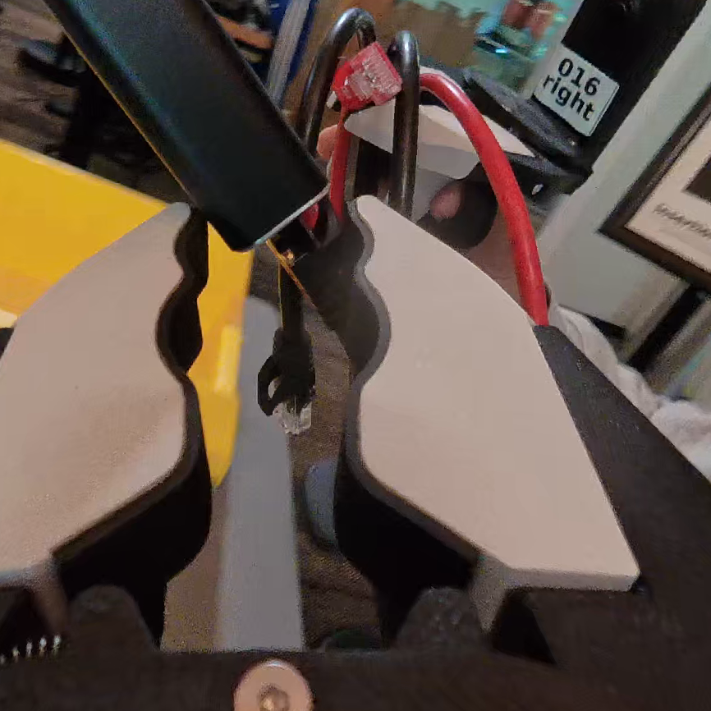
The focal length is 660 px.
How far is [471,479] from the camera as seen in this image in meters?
0.076

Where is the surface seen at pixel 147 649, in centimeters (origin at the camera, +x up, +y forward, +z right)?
(-2.4, 5.9, -1.8)

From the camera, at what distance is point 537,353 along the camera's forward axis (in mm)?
93

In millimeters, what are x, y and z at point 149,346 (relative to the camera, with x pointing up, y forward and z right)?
(2, 88, -29)

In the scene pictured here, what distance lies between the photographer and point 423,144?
237 mm

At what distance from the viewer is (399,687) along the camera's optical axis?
5.6 centimetres

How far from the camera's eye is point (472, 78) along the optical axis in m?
0.302

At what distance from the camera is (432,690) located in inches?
2.22

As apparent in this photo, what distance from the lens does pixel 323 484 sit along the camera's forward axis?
20.33 inches

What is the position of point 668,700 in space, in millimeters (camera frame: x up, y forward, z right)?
(-27, 62, 24)

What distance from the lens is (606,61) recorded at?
0.301 metres

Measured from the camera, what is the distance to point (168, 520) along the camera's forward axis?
7.2 centimetres
